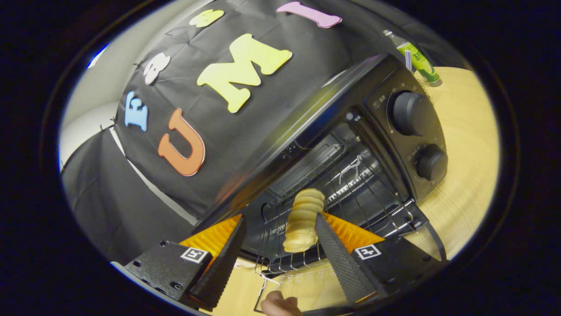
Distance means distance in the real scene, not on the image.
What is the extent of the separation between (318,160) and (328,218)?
20.4 centimetres

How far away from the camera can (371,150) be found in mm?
88

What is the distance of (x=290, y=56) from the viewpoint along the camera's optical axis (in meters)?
0.422

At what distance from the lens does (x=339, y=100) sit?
0.074 meters

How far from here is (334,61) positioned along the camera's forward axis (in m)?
0.394

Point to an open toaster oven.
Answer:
(350, 141)

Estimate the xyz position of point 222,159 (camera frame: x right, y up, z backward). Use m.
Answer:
(-0.230, -0.005, -0.571)

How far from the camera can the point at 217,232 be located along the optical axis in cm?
10.1

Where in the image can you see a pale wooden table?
(470, 141)

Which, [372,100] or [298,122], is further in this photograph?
[298,122]

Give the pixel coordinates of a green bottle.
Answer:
(417,61)

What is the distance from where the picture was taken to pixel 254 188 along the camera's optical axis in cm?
10.7

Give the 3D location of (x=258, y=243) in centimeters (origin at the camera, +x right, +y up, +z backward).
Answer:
(-3.7, -16.3, -21.1)

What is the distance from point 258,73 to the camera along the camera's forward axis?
1.532 ft

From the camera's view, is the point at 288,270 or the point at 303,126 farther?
the point at 288,270

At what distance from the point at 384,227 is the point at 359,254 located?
0.344ft

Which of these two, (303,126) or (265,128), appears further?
(265,128)

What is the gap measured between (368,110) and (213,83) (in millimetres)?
642

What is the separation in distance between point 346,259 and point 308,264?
146 millimetres

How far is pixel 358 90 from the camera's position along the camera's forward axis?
68 mm
